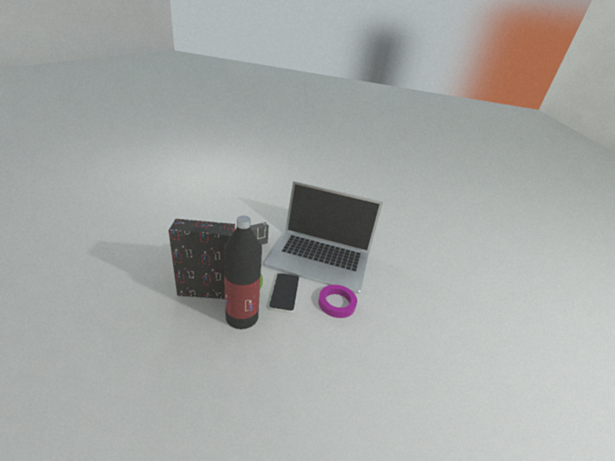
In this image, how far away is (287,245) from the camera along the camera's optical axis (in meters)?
1.165

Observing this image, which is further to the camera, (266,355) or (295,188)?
(295,188)

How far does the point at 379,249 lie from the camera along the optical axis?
123.6 centimetres

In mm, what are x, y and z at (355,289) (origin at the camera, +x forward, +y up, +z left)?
(1018, -182, -149)

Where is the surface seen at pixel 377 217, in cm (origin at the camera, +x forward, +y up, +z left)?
(113.5, 4.4, -24.0)

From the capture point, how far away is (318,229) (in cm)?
120.3

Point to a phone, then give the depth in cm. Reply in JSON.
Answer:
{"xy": [284, 293], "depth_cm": 97.2}

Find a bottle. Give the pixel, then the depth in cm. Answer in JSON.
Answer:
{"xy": [242, 276], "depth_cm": 75.5}

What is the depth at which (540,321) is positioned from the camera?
1013mm

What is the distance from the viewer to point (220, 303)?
36.17 inches

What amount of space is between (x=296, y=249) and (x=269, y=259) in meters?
0.111

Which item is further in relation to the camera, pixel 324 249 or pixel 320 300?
pixel 324 249

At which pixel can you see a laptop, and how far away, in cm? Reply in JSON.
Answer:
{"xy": [327, 236], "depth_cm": 120.4}

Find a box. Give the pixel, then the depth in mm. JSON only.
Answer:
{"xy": [199, 257], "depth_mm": 849}

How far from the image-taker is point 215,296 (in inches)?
36.48

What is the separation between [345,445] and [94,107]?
101.21 inches

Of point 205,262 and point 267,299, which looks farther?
point 267,299

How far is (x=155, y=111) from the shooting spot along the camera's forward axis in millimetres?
2359

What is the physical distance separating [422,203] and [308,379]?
112.1 cm

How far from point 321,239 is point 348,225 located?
11.5 cm

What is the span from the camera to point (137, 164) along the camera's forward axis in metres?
1.593
